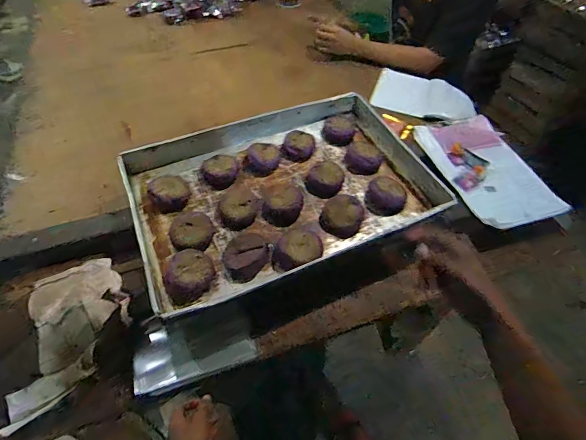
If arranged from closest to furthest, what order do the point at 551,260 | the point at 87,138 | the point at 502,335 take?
the point at 502,335 → the point at 551,260 → the point at 87,138

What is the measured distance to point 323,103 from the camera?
95.3 centimetres

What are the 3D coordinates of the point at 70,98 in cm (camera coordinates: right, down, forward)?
(-65.5, -35.9, 107.7)

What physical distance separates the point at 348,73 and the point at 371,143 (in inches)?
12.55

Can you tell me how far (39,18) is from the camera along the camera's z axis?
1344 millimetres

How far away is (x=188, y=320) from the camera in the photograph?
0.665 meters

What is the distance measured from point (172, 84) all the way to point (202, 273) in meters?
0.676

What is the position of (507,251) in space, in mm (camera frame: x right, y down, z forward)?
(491, 70, 891)

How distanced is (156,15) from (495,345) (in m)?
1.496

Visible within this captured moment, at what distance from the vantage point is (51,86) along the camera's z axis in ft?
3.627

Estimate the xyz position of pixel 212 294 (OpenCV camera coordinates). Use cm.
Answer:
(-14.2, 12.8, 68.2)

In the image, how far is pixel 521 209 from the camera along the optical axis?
0.834 metres

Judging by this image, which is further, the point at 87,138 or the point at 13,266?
the point at 87,138

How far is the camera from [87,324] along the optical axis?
0.624 metres

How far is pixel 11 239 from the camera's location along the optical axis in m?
0.745

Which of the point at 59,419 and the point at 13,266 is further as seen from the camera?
the point at 13,266

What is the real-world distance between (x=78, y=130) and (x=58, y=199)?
24.8 cm

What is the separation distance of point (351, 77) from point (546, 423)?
0.955 metres

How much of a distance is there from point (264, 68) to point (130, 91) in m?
0.404

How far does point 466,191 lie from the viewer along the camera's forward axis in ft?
2.830

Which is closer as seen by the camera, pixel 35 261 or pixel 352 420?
pixel 35 261

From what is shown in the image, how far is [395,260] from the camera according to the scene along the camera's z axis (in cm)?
71.8

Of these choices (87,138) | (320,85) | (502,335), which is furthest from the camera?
(320,85)
